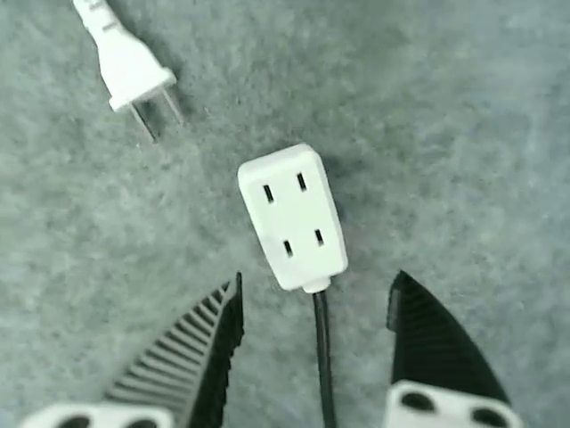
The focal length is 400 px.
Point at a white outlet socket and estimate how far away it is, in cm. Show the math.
Pixel: (291, 219)
Opposite edges: (273, 153), (318, 280)
Span in the image = √((318 − 273)² + (280 − 153)²) = 135 px
Physical span ≈ 5.0 cm
Distance = focal length × physical span ÷ span in the image = 400 × 5.0 ÷ 135 = 14.8 cm
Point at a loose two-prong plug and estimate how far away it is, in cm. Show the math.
Pixel: (132, 77)
Opposite edges: (104, 82), (145, 44)
Span in the image = √((145 − 104)² + (82 − 44)²) = 56 px
Physical span ≈ 1.9 cm
Distance = focal length × physical span ÷ span in the image = 400 × 1.9 ÷ 56 = 13.6 cm
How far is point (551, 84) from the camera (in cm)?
16.6
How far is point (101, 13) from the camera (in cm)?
13.5
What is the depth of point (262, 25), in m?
0.151
